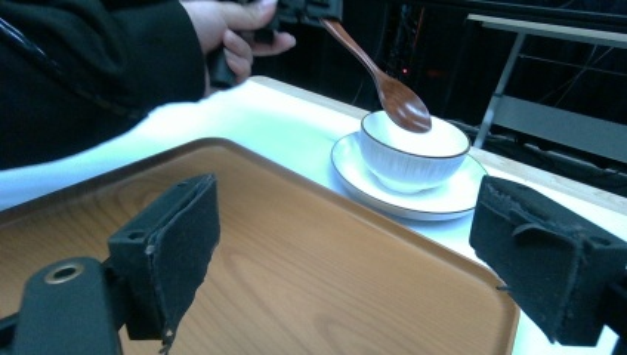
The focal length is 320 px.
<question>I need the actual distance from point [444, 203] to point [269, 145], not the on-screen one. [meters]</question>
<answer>0.234m</answer>
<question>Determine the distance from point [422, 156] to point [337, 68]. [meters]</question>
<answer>1.615m</answer>
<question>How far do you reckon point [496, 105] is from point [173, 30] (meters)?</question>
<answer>1.761m</answer>
